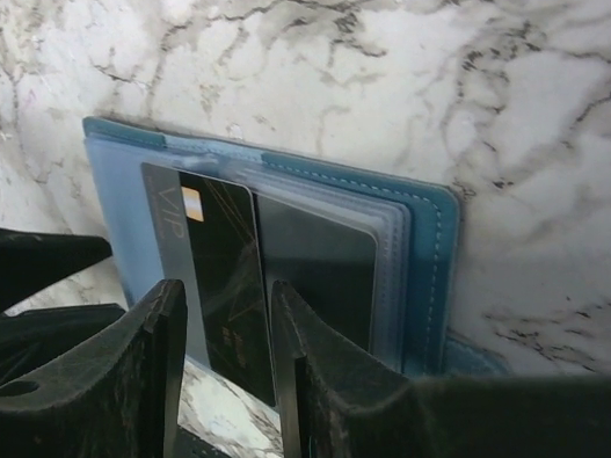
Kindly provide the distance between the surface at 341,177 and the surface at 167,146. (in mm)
around 73 mm

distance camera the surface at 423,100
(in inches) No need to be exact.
around 4 in

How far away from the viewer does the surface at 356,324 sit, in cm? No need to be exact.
around 14 cm

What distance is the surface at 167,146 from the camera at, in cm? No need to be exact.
around 17 cm

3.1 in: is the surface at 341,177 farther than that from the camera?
yes

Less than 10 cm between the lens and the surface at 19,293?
no

